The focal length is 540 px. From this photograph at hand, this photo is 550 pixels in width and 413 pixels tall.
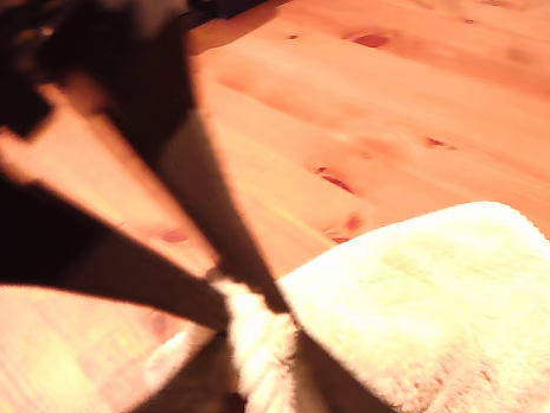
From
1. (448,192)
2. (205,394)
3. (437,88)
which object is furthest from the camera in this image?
(437,88)

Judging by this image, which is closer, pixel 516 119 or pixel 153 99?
pixel 153 99

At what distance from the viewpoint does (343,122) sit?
50.8 cm

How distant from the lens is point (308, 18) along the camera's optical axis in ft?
2.22

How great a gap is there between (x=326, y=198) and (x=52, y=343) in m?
0.23

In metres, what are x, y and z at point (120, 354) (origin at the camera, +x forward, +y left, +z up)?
(0.351, 0.103, -0.098)

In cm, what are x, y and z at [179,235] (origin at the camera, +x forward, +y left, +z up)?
(42.9, 7.7, -2.3)

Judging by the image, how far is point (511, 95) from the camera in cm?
50.2

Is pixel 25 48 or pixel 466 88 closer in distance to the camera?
pixel 25 48

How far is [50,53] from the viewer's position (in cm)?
9.9

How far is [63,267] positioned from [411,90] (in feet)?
1.56

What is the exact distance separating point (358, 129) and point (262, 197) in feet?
0.38

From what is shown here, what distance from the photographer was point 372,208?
423mm

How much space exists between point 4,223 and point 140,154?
2.9 cm

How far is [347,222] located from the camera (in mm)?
416

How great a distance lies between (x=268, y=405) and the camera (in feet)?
0.40

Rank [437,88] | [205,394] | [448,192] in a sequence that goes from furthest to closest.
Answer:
[437,88]
[448,192]
[205,394]

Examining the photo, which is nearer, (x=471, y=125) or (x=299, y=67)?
(x=471, y=125)

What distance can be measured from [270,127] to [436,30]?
23.3 cm

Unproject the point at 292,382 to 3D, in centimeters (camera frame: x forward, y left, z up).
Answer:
(12.0, -0.4, -4.0)

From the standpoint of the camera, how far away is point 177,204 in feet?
0.38

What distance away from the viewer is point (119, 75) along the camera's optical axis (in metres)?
0.10
